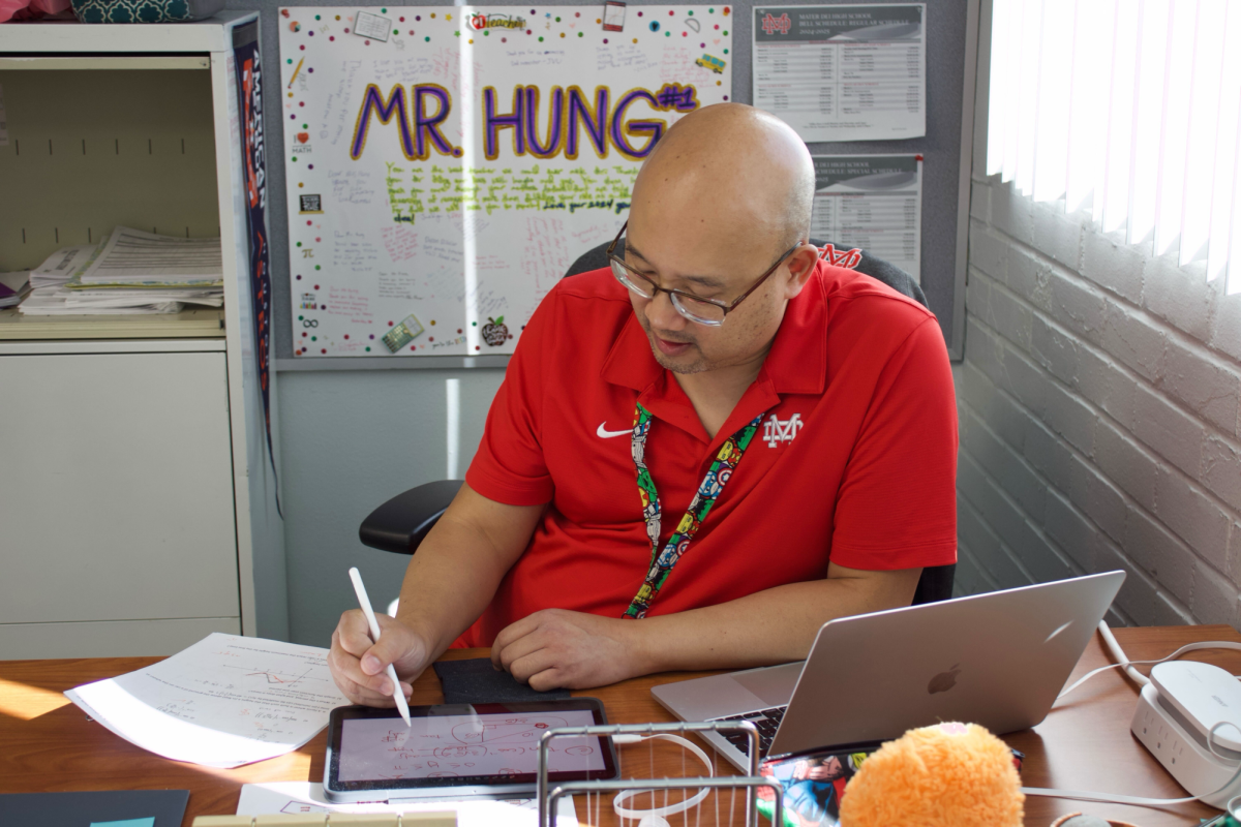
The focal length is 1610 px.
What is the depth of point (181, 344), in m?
2.177
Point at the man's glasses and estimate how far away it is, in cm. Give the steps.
Pixel: (682, 298)
Endpoints: (612, 273), (753, 291)
Span in the image = sqrt((753 - 612)^2 + (291 - 273)^2) = 142 px
Real span: about 13.3 cm
Distance = focal length * real span / span in the image = 1610 * 13.3 / 142 = 150.8 cm
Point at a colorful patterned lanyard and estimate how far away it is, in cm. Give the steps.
Pixel: (694, 511)
Endpoints: (634, 617), (763, 411)
Span in the image = sqrt((763 - 634)^2 + (617 - 411)^2) = 243 px
Real span: about 24.6 cm
Distance = focal length * real span / span in the image = 1610 * 24.6 / 243 = 163.0 cm
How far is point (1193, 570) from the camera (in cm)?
170.9
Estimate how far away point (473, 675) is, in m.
1.489
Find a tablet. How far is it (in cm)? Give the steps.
Pixel: (461, 751)
Endpoints: (325, 763), (610, 740)
Span in the image = sqrt((610 - 325)^2 + (763 - 740)^2) = 286 px
Real span: about 23.7 cm
Distance = focal length * real span / span in the image = 1610 * 23.7 / 286 = 133.4 cm
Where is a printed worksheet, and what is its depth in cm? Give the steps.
Pixel: (218, 702)
Endpoints: (69, 700), (337, 692)
Span in the image = sqrt((337 - 69)^2 + (700 - 692)^2) = 268 px
Real span: about 23.5 cm
Distance = focal length * real span / span in the image = 1610 * 23.5 / 268 = 141.2 cm
